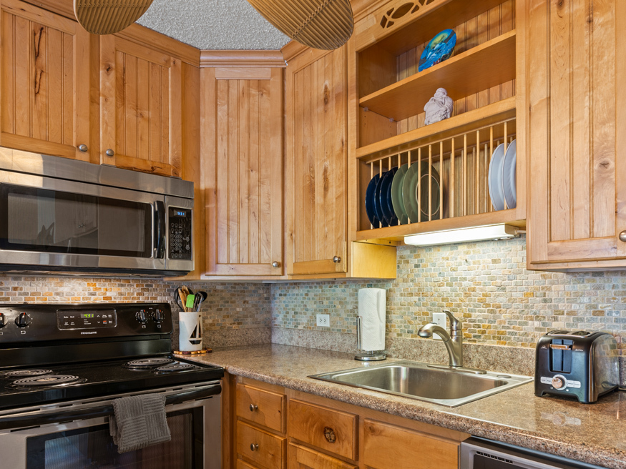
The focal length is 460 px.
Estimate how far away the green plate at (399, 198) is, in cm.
186.2
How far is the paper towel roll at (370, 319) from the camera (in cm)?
211.7
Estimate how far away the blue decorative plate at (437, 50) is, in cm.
175.9
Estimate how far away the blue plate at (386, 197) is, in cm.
191.0
